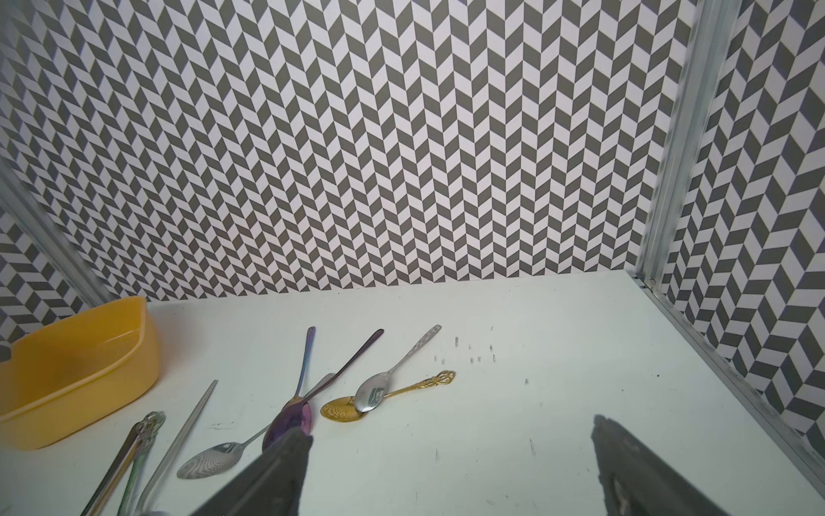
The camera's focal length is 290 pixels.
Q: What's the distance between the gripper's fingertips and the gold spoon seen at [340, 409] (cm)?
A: 29.9
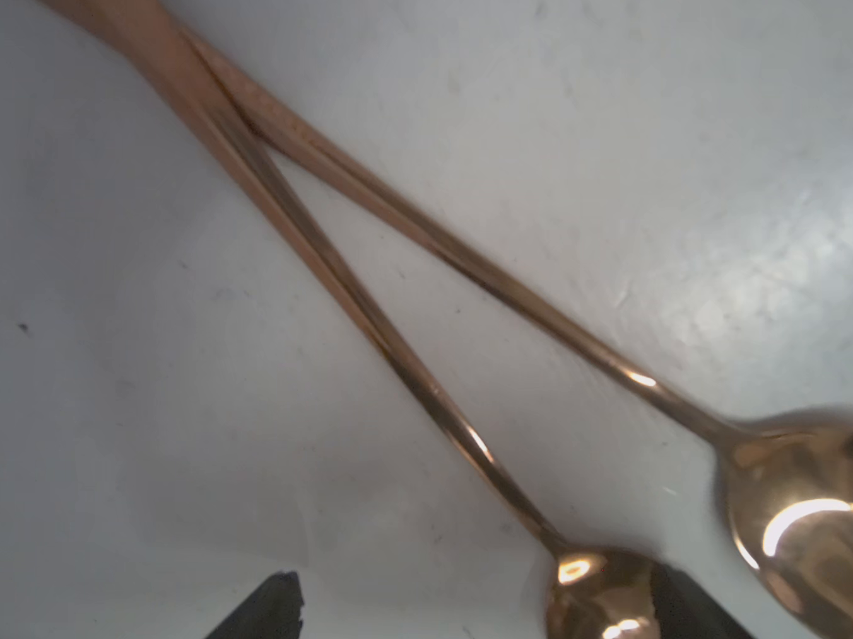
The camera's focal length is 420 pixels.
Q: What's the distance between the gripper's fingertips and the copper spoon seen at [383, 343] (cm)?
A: 5.3
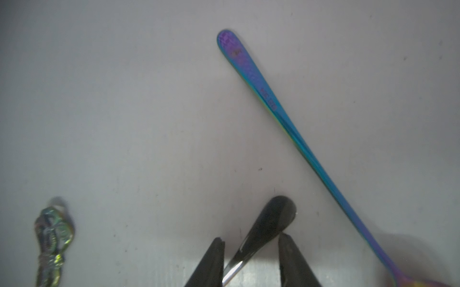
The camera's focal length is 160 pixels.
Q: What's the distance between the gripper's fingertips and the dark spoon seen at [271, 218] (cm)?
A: 2.2
